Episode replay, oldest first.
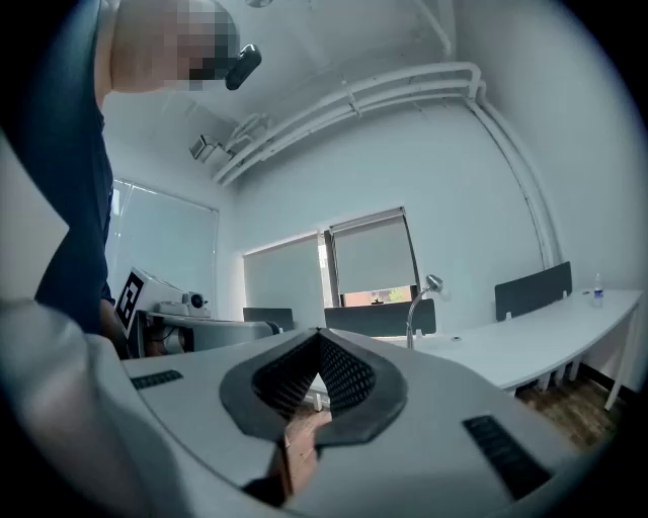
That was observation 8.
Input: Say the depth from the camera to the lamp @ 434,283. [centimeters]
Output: Roughly 49.2 centimetres.
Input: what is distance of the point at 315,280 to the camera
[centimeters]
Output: The camera is 150.2 centimetres from the point at 315,280.
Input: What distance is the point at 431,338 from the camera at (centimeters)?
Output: The camera is 78.2 centimetres from the point at 431,338.
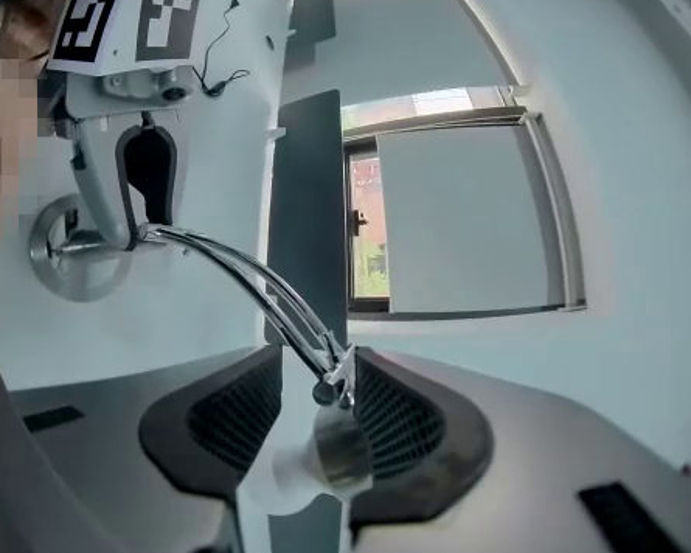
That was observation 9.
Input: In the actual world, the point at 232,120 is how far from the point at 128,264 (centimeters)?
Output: That's roughly 45.5 centimetres.
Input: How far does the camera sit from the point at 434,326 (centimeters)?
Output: Maybe 69.8 centimetres.
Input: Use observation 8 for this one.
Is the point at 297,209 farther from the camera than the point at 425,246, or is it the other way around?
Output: The point at 297,209, it's more distant.
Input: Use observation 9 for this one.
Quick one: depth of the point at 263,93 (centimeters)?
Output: About 60.5 centimetres.
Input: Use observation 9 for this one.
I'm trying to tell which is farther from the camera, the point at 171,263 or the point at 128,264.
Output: The point at 171,263 is more distant.
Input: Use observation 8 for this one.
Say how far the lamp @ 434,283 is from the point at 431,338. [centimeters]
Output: Close to 58.1 centimetres.
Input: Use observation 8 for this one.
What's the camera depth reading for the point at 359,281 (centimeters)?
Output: 135.5 centimetres or so.
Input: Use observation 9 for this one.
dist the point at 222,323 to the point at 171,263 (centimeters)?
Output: Best guess: 19.5 centimetres.
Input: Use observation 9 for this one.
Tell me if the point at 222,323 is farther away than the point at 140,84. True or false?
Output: true
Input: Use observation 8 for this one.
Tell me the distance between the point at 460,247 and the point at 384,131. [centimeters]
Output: My estimate is 130.5 centimetres.
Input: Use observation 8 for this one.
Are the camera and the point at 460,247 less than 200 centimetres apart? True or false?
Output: true
